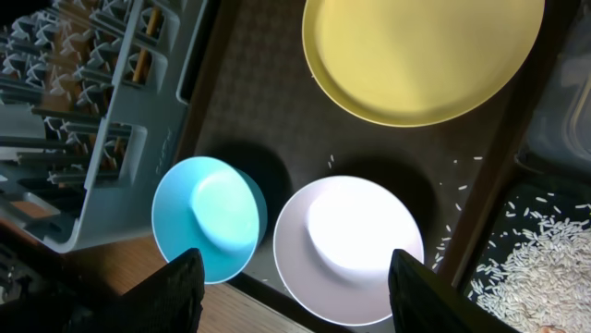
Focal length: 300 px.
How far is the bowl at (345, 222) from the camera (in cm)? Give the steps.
Actual size ≈ 12.1 cm
Edge pixels: (308, 310), (381, 187)
Size in the image = sqrt((381 - 308)^2 + (310 - 187)^2) = 143 px
Depth = focal length * actual size / size in the image = 300 * 12.1 / 143 = 25.4 cm
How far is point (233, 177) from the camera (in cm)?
31.9
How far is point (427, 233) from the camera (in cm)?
26.1
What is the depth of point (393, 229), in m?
0.256
